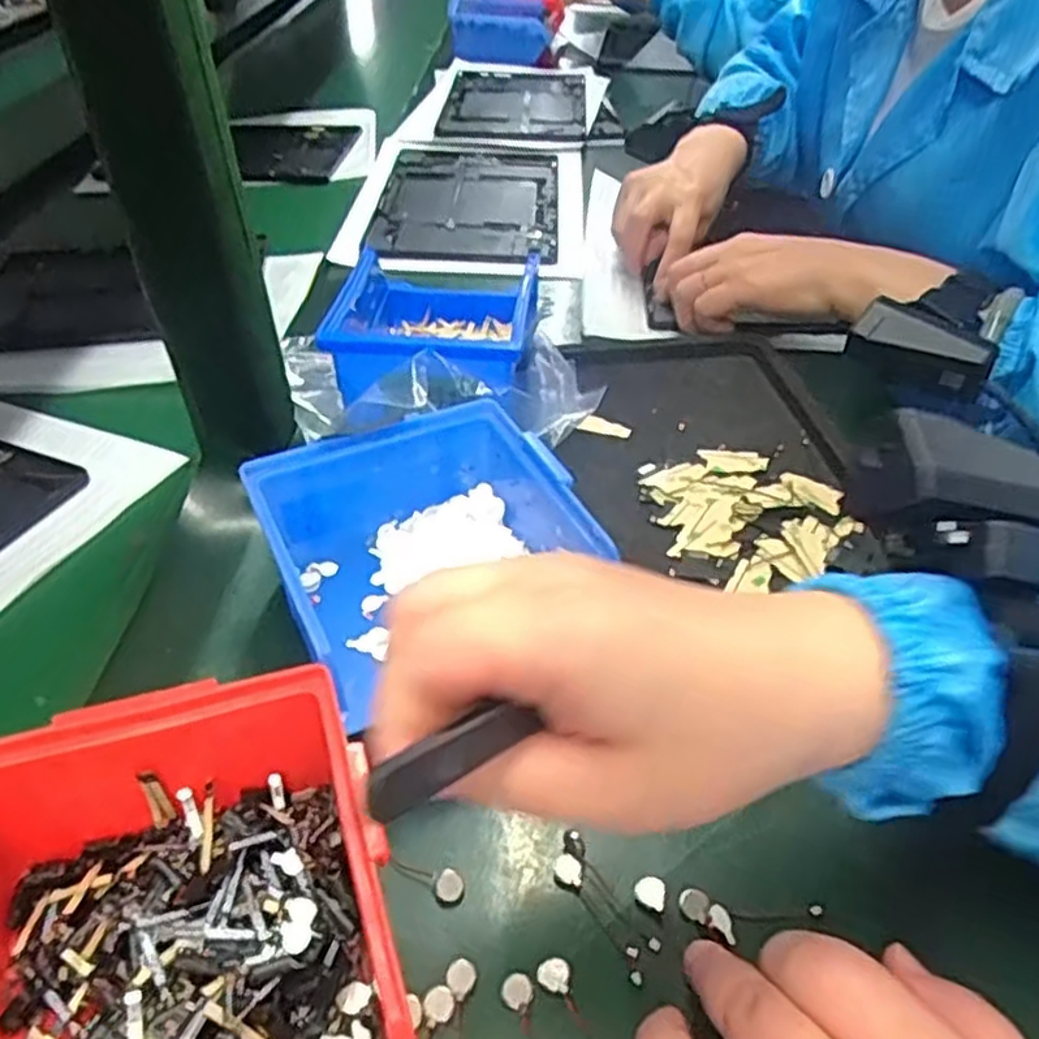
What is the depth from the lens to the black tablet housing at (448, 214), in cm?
74.2
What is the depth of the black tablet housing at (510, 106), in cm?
94.9
